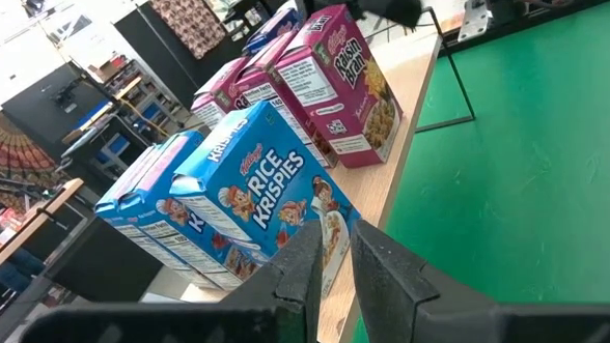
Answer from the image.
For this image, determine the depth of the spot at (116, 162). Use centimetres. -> 324.2 centimetres from the camera.
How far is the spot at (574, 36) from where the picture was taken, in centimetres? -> Looks like 49.6 centimetres.
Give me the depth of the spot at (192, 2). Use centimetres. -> I'd estimate 538.4 centimetres.
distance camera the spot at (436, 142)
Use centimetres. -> Roughly 50.7 centimetres.
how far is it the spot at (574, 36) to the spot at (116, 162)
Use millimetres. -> Around 3535 millimetres.
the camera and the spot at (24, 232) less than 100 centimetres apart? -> no
